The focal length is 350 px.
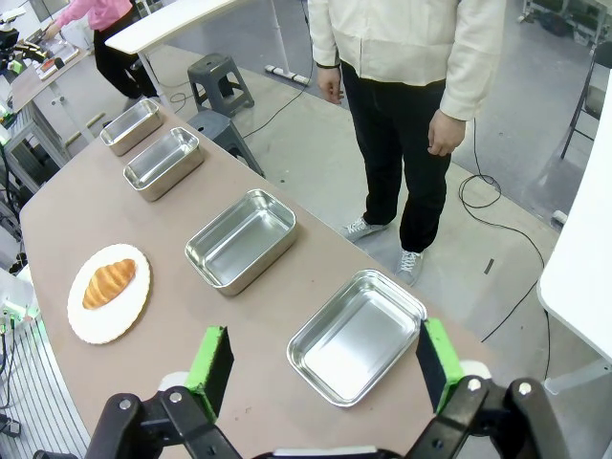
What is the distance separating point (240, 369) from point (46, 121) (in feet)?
9.210

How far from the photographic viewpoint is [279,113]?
2301 millimetres

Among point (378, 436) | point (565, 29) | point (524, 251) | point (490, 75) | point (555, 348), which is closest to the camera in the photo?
point (378, 436)

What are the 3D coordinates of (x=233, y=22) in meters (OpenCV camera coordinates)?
(-0.864, -2.550, 3.490)

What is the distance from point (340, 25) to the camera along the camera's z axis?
2.371ft

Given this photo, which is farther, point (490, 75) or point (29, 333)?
point (29, 333)

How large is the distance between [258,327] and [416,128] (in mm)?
670

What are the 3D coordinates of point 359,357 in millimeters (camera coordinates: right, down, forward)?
(77, 177, 484)

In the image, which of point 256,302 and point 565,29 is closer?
point 256,302

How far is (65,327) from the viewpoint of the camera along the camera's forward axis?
1.961ft

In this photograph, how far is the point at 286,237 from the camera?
56.9 centimetres

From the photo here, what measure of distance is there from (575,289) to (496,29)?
50.5 centimetres

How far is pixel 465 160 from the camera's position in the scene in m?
1.785

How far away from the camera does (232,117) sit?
7.768ft

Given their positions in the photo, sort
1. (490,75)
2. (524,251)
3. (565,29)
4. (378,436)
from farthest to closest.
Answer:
(565,29)
(524,251)
(490,75)
(378,436)

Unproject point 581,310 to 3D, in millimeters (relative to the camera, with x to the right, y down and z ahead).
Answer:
(472, 125, 447)

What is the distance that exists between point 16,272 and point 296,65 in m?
2.668

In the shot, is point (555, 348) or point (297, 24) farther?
point (297, 24)

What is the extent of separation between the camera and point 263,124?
7.403 feet

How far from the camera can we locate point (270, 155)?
208.2 centimetres

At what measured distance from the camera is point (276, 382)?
0.486m

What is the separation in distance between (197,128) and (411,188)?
3.616 feet

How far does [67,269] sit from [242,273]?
1.609ft
